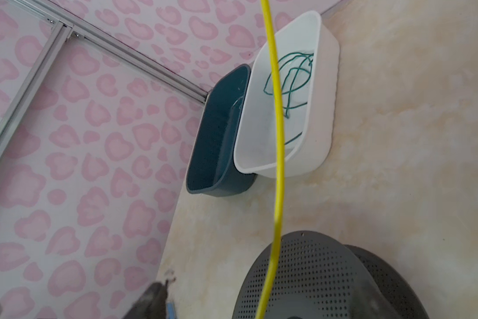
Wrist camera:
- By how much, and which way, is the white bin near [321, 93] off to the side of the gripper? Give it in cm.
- Best guess: 9.2 centimeters right.
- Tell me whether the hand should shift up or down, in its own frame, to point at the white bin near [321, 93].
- Go down.
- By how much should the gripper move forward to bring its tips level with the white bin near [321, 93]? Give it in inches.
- Around 12.4 inches forward.
